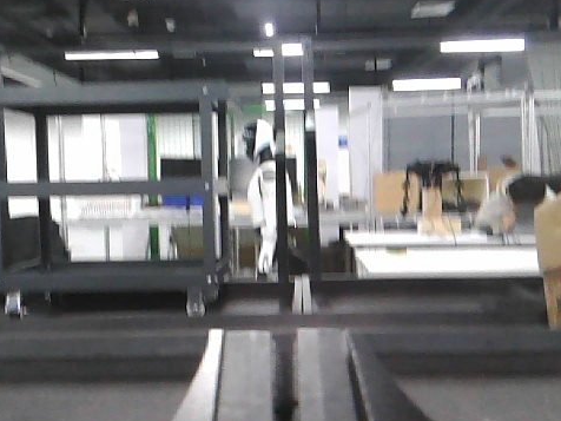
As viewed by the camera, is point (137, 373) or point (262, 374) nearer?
point (262, 374)

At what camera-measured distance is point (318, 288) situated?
197.6 cm

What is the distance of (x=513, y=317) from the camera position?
130.2 cm

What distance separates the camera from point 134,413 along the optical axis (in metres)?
0.88

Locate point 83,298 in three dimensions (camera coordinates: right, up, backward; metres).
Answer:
(-0.652, -0.293, -1.930)

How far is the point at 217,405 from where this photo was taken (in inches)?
3.53

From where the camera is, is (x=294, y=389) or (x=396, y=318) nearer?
(x=294, y=389)

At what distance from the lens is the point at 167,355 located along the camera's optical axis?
3.301 ft

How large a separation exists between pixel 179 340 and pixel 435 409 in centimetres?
43.1

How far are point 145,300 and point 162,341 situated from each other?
3.123 feet

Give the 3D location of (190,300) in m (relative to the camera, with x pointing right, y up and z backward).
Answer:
(-0.273, -0.272, -1.765)

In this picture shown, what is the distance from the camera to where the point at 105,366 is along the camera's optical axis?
101.2 cm

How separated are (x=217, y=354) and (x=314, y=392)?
0.061ft

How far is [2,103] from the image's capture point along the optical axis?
6.018 feet

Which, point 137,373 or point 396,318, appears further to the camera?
point 396,318

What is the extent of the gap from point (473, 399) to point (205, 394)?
0.90m

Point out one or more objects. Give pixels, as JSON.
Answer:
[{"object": "dark cart", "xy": [104, 195]}]

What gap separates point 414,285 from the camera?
2001 mm
